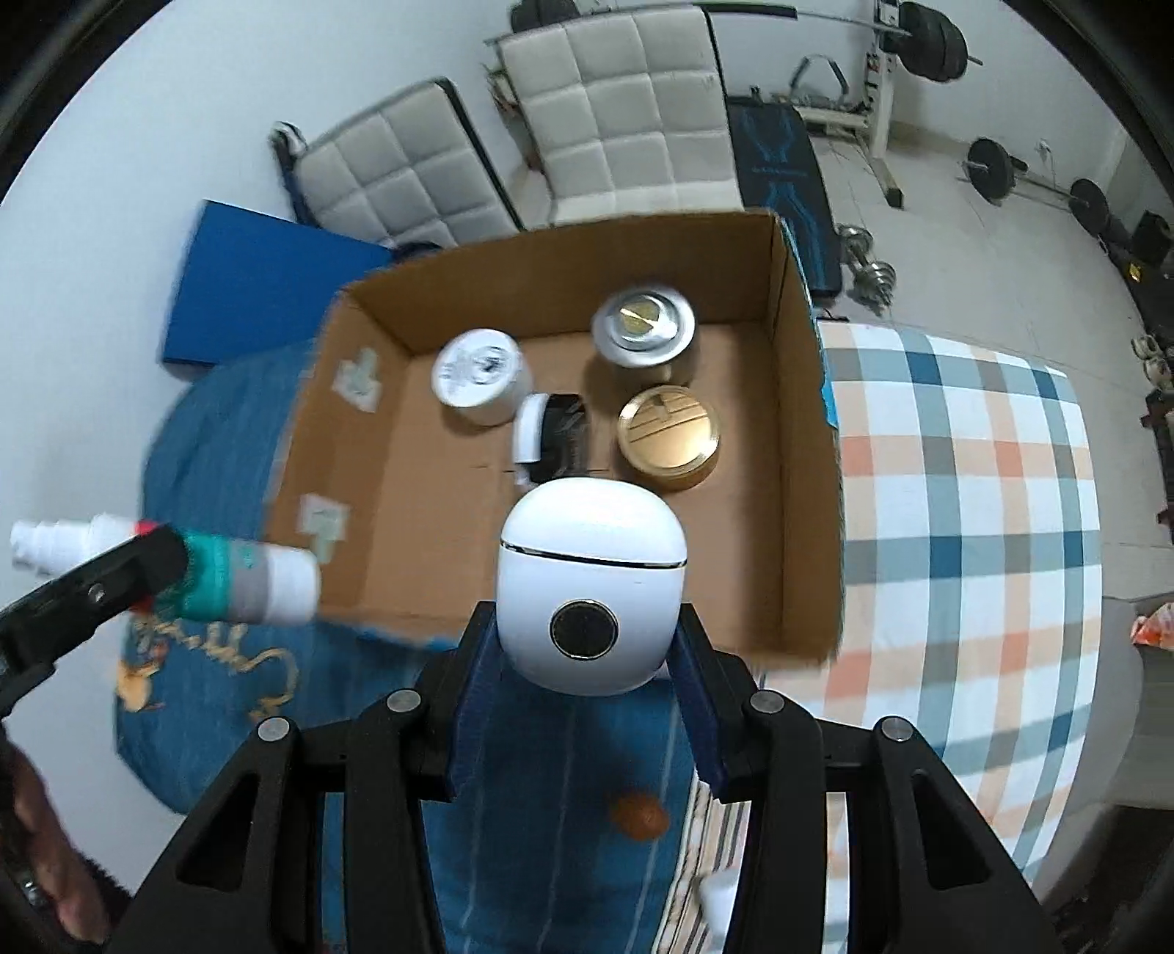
* **the white rounded case at <591, 587> est. width:** 4.3 centimetres
* **the brown nut-like ball at <640, 815> compared to the white rounded case at <591, 587>, nearer:** the white rounded case
